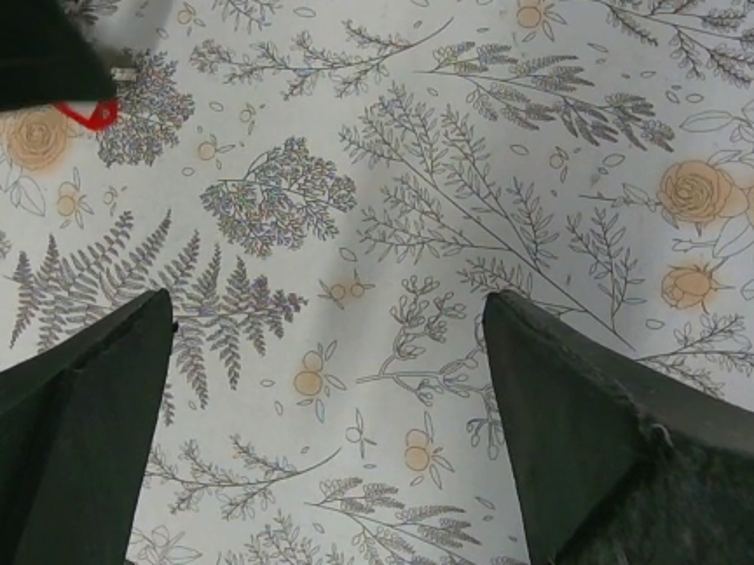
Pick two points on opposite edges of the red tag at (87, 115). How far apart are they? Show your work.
Actual span ≈ 2.7 cm
Opposite edges: (69, 117), (118, 114)
Span in the image = sqrt((118 - 69)^2 + (117 - 114)^2) = 49 px
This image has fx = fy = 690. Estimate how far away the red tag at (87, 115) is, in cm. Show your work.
Depth = focal length * actual span / span in the image = 690 * 2.7 / 49 = 38.0 cm
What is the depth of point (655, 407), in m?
0.085
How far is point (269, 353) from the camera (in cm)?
31.8
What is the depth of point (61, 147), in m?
0.357
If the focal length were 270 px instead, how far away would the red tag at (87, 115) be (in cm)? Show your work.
Depth = focal length * actual span / span in the image = 270 * 2.7 / 49 = 14.9 cm
